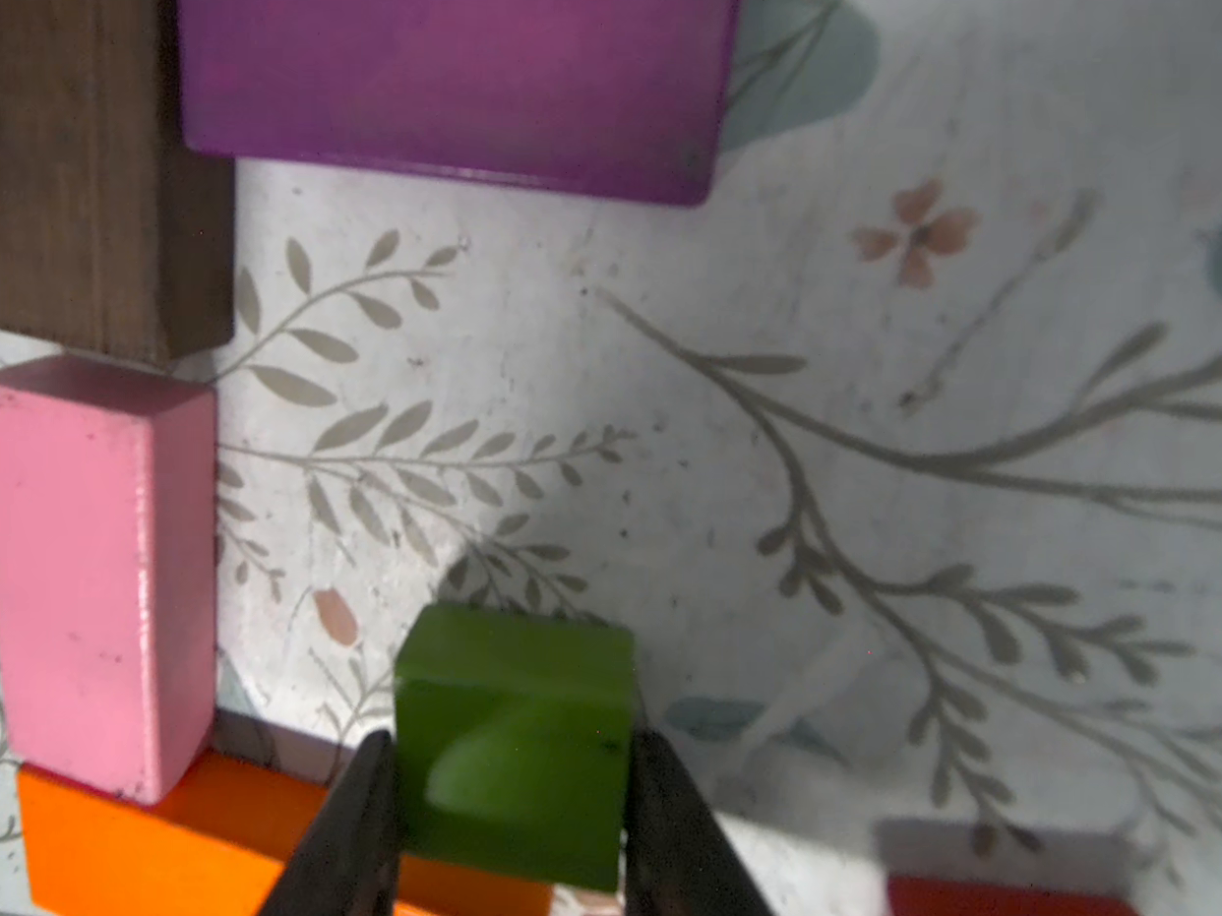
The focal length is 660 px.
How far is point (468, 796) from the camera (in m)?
0.085
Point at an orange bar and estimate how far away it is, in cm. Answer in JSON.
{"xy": [178, 865], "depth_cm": 10.5}
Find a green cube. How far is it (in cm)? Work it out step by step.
Pixel: (515, 690)
Edges: (396, 736), (629, 760)
Size in the image = √((629 - 396)² + (760 - 736)²) = 234 px
Physical size ≈ 3.0 cm
Distance = focal length × physical size / size in the image = 660 × 3.0 / 234 = 8.5 cm
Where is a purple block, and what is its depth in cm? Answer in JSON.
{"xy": [463, 17], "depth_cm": 6.6}
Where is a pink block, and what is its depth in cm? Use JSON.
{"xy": [84, 568], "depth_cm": 9.4}
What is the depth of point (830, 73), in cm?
7.2
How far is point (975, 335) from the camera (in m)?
0.074
